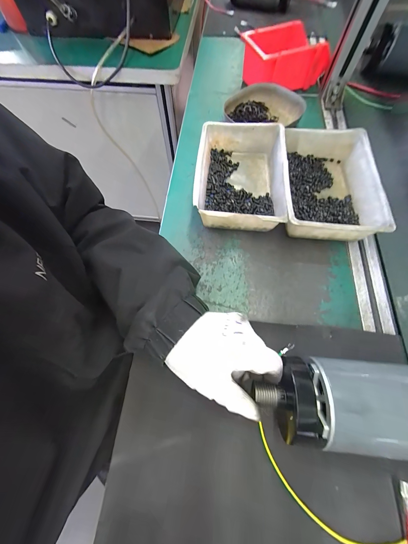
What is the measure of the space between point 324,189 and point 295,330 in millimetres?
256

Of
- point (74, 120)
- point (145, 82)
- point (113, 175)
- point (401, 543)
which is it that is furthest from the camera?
point (113, 175)

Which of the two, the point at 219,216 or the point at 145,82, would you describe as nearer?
the point at 219,216

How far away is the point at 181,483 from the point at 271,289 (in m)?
0.251

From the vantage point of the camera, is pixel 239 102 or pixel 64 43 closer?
pixel 239 102

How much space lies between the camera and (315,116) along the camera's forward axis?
1.548 feet

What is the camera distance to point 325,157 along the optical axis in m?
0.396

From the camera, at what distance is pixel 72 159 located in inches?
9.61

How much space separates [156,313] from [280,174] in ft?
0.949

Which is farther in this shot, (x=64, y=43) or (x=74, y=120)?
(x=74, y=120)

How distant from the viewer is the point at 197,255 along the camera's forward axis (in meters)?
0.343

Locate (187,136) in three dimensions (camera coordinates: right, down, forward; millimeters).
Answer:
(-37, -297, 468)

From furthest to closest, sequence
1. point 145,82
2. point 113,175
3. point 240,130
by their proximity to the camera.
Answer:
point 113,175, point 145,82, point 240,130

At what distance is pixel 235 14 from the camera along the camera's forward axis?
0.648 m

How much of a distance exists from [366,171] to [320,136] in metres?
0.097

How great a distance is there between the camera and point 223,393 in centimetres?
21.0

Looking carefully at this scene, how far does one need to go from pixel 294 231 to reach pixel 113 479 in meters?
0.380

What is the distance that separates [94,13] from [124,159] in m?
0.335

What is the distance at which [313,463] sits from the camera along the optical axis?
0.230 m

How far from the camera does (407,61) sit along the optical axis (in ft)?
1.504

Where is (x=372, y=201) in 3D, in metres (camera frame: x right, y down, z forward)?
(0.254, -0.107, 0.322)

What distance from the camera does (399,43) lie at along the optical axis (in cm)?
44.4

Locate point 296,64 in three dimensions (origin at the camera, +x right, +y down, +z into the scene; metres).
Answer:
(0.201, -0.449, 0.463)
